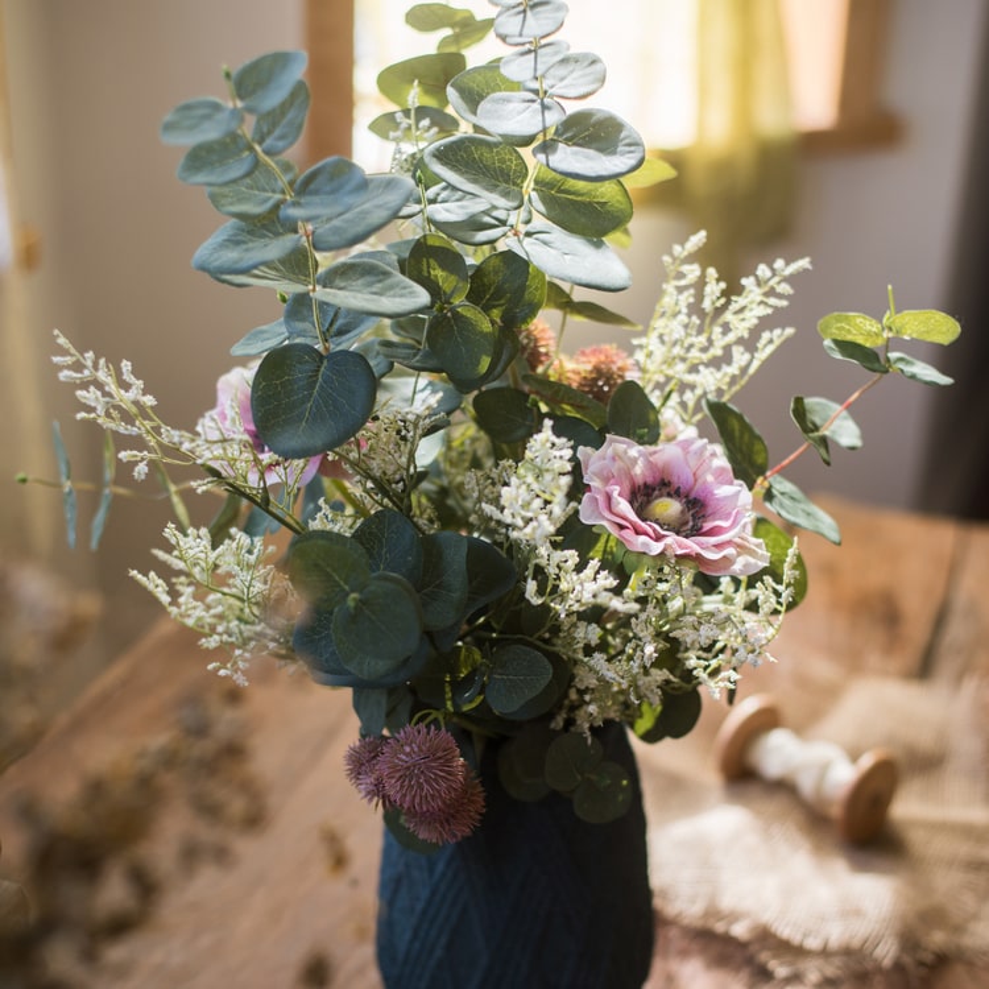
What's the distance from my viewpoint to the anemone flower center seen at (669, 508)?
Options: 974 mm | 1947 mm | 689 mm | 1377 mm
689 mm
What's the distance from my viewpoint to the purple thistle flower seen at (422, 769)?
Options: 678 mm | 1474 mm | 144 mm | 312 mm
678 mm
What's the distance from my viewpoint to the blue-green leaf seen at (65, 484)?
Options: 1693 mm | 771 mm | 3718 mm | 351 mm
771 mm
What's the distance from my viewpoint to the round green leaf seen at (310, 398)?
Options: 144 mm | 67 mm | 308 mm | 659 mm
659 mm
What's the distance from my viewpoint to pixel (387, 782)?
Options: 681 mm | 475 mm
681 mm
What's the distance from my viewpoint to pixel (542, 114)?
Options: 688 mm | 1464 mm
688 mm
